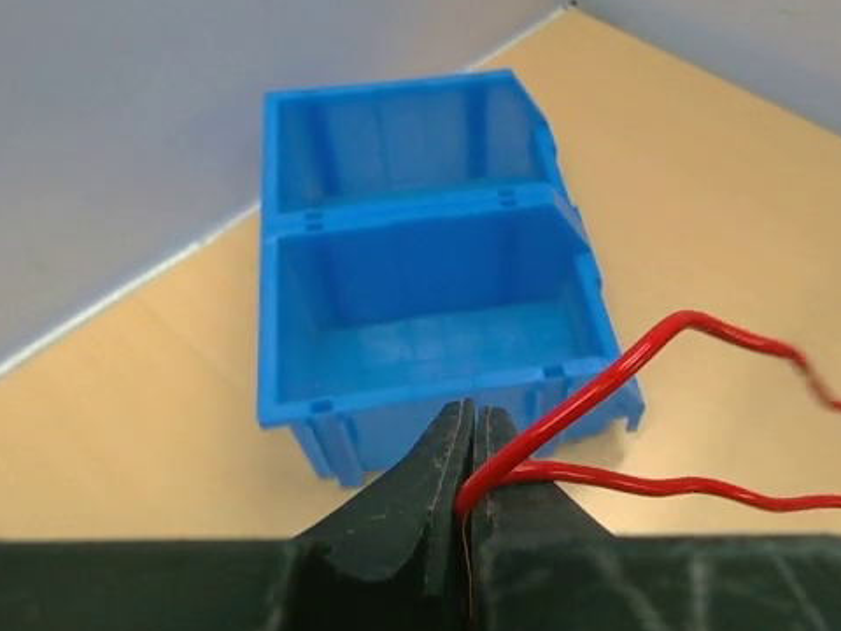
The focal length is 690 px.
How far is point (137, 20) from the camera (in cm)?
46.2
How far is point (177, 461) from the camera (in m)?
0.485
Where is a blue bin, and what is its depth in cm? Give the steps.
Position in the image: (430, 274)
Edge pixels: (262, 294), (595, 262)
Apparent span = √((595 - 262)² + (294 - 262)²) = 335 px
True span ≈ 24.3 cm
Distance = focal length · true span / apparent span = 690 · 24.3 / 335 = 50.1 cm
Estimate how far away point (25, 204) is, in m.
0.475
